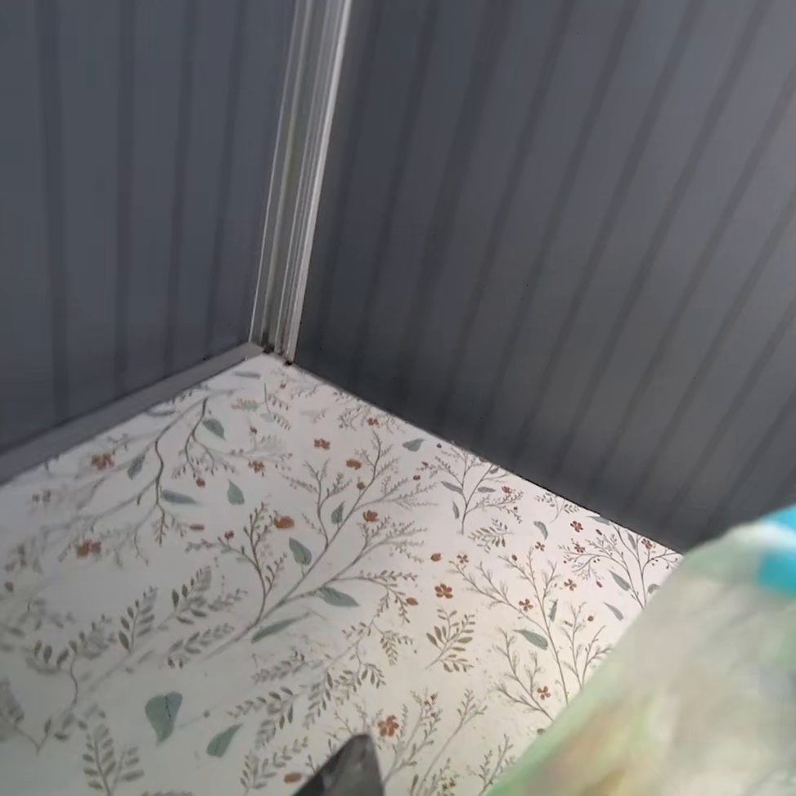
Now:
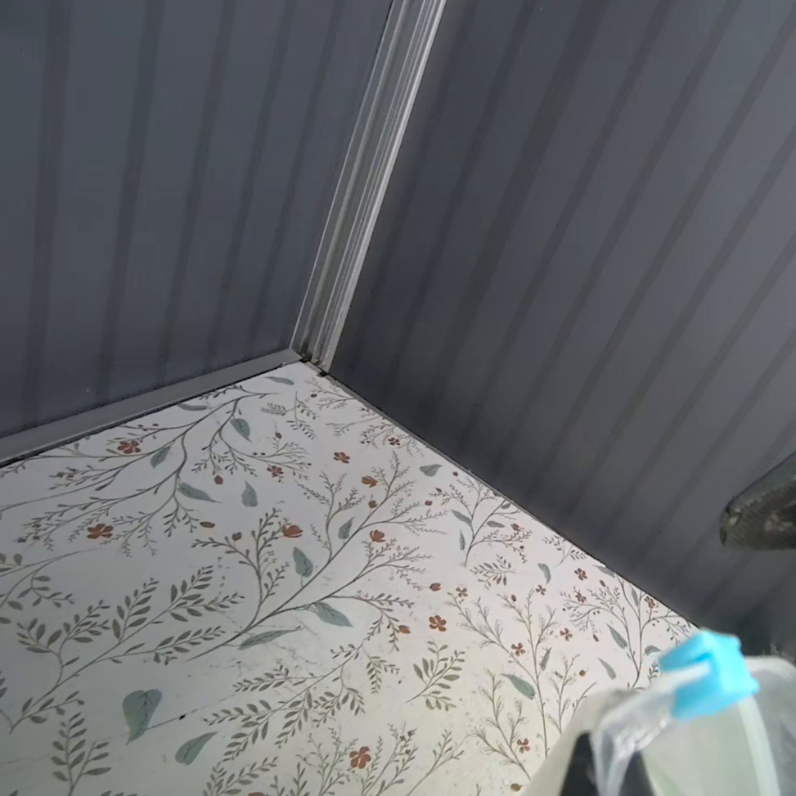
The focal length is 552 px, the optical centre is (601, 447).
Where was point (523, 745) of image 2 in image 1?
[544, 692]
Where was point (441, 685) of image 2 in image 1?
[456, 648]
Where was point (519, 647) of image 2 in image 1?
[526, 603]
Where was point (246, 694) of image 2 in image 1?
[266, 684]
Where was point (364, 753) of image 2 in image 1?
[391, 721]
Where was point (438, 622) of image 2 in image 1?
[444, 591]
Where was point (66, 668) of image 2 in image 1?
[81, 685]
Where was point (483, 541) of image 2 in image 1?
[477, 508]
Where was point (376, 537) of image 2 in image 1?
[370, 517]
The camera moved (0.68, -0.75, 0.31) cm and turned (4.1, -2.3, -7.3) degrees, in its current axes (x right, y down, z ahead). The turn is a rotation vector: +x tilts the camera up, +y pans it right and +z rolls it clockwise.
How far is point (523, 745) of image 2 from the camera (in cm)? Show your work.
Match in image 1: (544, 692)
Lens distortion: small, but non-square pixels can throw off triangulation
Depth by eye: about 45.4 cm
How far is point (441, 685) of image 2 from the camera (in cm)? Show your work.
Match in image 1: (456, 648)
Lens distortion: small, but non-square pixels can throw off triangulation
Depth by eye: about 45.6 cm
